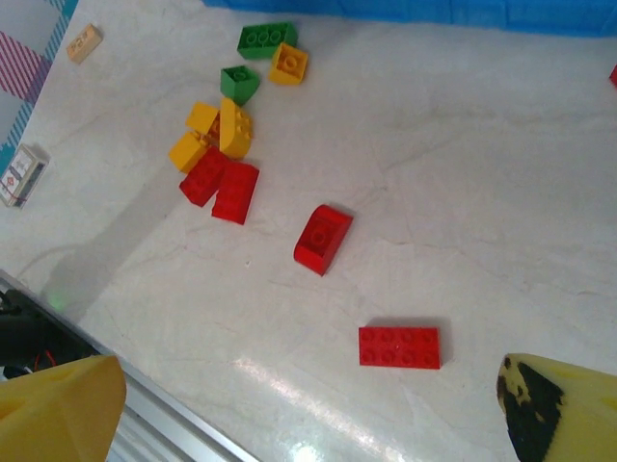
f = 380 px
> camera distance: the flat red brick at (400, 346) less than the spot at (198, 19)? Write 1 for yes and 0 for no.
1
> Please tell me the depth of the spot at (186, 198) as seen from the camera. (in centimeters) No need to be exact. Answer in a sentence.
Measured from the camera, the spot at (186, 198) is 45 cm away.
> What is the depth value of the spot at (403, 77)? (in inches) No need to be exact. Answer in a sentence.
The camera is separated from the spot at (403, 77) by 14 in.
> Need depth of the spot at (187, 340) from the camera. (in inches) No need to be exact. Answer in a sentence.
The z-distance from the camera to the spot at (187, 340) is 16 in.
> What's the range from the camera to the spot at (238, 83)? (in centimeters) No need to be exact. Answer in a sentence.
The camera is separated from the spot at (238, 83) by 42 cm.
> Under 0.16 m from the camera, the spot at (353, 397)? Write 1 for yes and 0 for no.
0
